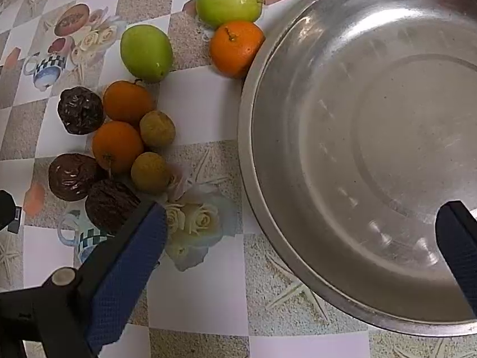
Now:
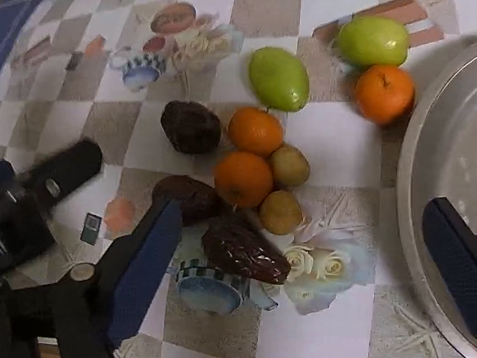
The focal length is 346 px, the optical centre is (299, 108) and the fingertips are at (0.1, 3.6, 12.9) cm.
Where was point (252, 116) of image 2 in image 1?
[119, 88]
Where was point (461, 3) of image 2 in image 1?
out of view
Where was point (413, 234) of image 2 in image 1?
[254, 174]
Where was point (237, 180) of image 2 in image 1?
[109, 146]
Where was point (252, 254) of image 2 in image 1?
[123, 212]
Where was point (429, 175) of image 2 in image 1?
[282, 121]
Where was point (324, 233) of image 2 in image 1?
[192, 188]
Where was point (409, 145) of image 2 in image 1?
[249, 91]
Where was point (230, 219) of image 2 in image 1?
[106, 183]
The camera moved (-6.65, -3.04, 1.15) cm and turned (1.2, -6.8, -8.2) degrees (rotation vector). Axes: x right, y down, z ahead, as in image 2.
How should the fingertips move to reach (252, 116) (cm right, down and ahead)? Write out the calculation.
Same point in image 1: (119, 88)
Lens distortion: too large to triangulate
Depth by eye ≈ 22.2 cm
Right of the camera = (x - centre x) * depth / focal length = (252 - 299) * 22.2 / 346 = -3.0 cm
Down from the camera = (y - centre y) * depth / focal length = (116 - 108) * 22.2 / 346 = 0.5 cm
From the fingertips = (right, down, depth) - fingertips = (-3.0, 0.5, 22.2) - (0.1, 3.6, 12.9) = (-3.1, -3.1, 9.3) cm
Is that point where the fingertips would close? no
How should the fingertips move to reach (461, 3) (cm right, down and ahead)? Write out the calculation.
Same point in image 1: out of view, so can't triangulate
Depth by eye ≈ 26.6 cm
Right of the camera ≈ 14.1 cm
Down from the camera ≈ -9.1 cm
From the fingertips = (right, down, depth) - fingertips = (14.1, -9.1, 26.6) - (0.1, 3.6, 12.9) = (14.0, -12.7, 13.7) cm
Is that point where the fingertips would close? no
